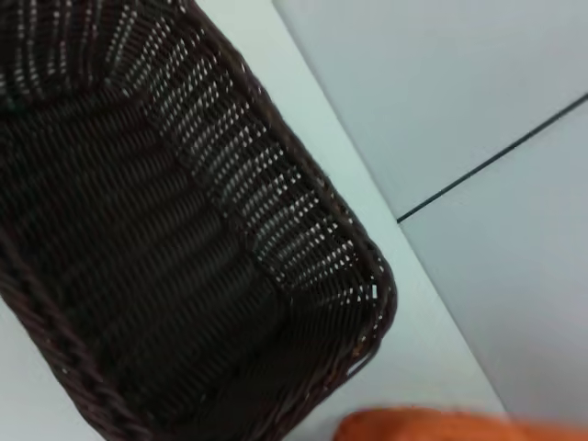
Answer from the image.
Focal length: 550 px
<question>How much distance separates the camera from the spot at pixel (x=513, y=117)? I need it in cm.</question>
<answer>~44.1 centimeters</answer>
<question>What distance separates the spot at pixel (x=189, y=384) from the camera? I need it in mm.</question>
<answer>~366 millimeters</answer>
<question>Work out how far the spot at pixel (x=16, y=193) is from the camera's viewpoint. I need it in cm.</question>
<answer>~35.7 centimeters</answer>
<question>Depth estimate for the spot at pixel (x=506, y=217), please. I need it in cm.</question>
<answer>~46.3 centimeters</answer>
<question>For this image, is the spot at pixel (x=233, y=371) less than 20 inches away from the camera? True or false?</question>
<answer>true</answer>
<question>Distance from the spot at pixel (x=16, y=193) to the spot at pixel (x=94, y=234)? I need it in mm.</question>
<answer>~53 millimeters</answer>
